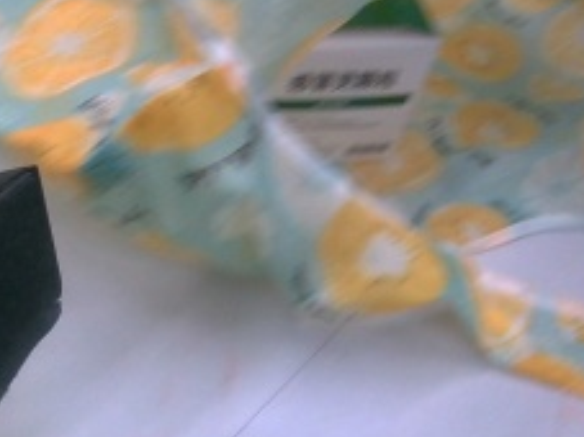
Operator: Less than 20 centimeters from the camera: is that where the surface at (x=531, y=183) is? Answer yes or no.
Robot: No
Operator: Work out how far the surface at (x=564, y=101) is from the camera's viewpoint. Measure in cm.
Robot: 31.2 centimeters
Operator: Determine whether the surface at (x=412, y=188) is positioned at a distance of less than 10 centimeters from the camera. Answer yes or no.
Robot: No
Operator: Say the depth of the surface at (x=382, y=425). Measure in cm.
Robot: 21.1 centimeters
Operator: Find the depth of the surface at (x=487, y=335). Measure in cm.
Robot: 23.7 centimeters
